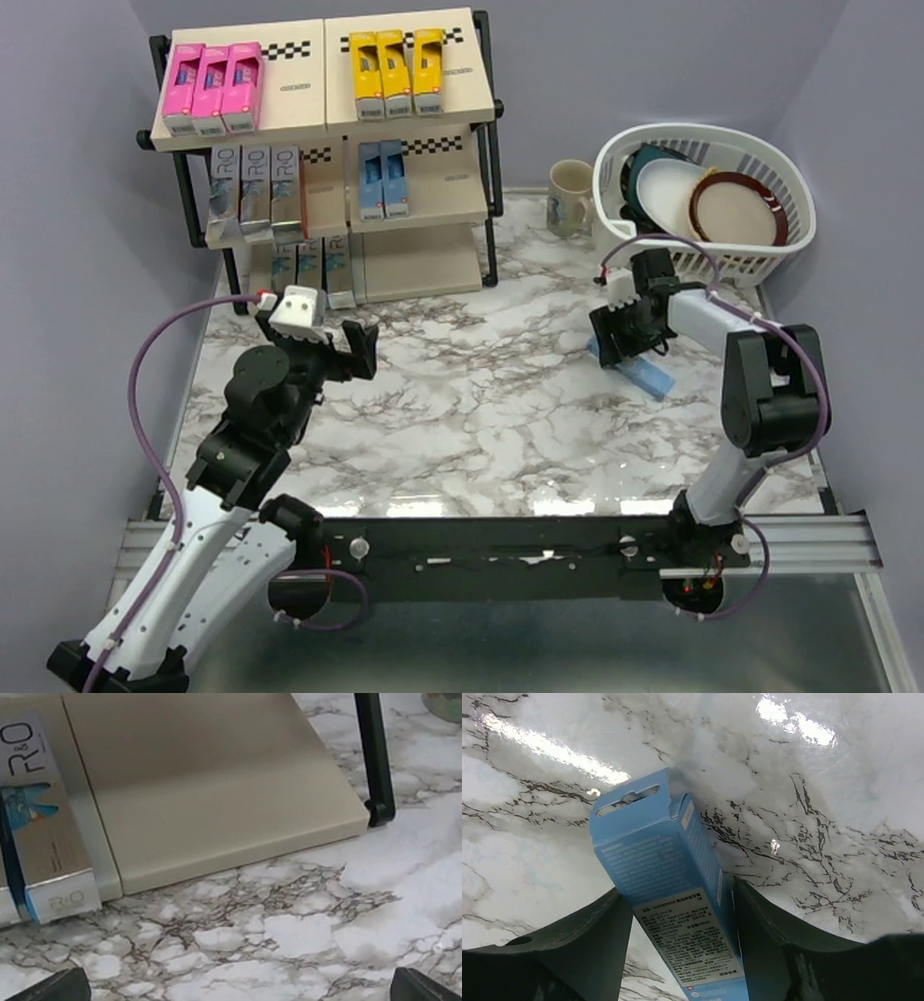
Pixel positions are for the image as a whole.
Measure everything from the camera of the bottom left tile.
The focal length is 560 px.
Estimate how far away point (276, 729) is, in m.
0.56
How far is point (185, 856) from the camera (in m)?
0.46
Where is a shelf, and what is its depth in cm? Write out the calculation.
Pixel: (212, 776)
Edges: (93, 792), (317, 734)
Apparent size = √((317 - 93)² + (792 - 734)²) = 231 px
True size ≈ 22.7 cm
Distance from the camera = focal length × true size / apparent size = 560 × 22.7 / 231 = 55.0 cm
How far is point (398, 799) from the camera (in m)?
0.56
